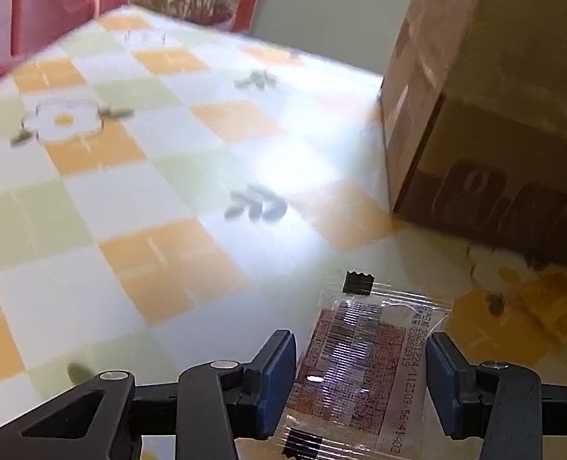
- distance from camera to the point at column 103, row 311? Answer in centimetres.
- 20.3 cm
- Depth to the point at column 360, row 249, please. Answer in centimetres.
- 27.0 cm
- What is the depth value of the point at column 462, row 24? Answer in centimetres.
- 22.3 cm
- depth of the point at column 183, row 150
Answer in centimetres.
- 30.9 cm
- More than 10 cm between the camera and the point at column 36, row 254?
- Yes
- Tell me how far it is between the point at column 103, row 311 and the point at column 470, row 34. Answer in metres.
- 0.212 m
